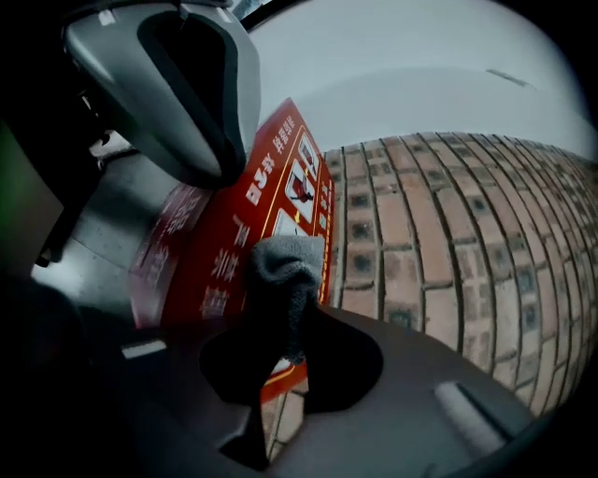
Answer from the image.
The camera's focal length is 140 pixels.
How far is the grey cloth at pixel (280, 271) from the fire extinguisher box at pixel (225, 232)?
Around 0.048 metres

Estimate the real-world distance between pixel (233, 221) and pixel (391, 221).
Around 0.249 metres

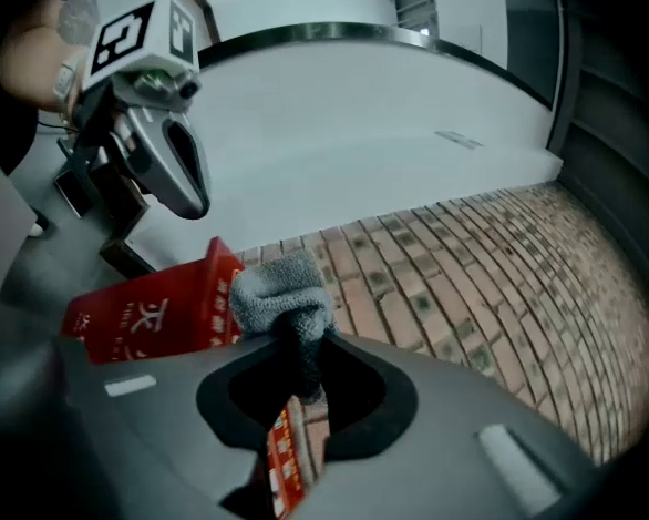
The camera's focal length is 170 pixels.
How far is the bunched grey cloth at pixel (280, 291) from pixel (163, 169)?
Around 0.119 metres

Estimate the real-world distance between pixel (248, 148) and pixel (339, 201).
Around 0.307 metres

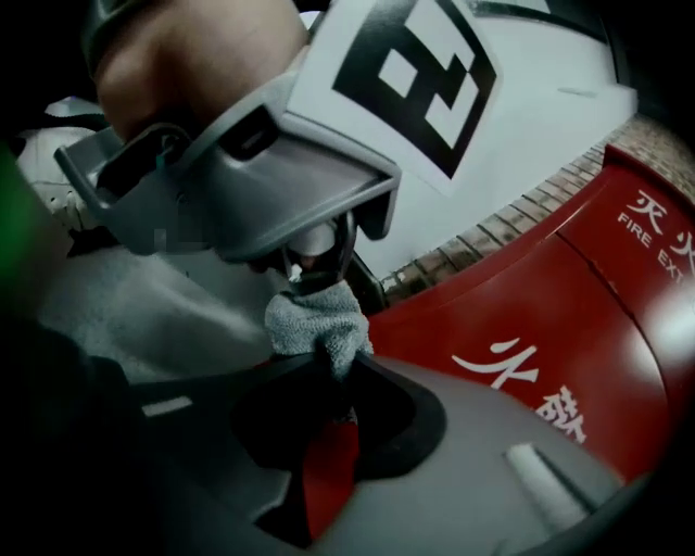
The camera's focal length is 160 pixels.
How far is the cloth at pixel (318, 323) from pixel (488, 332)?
Around 0.105 metres

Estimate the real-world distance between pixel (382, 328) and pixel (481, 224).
Around 0.397 metres

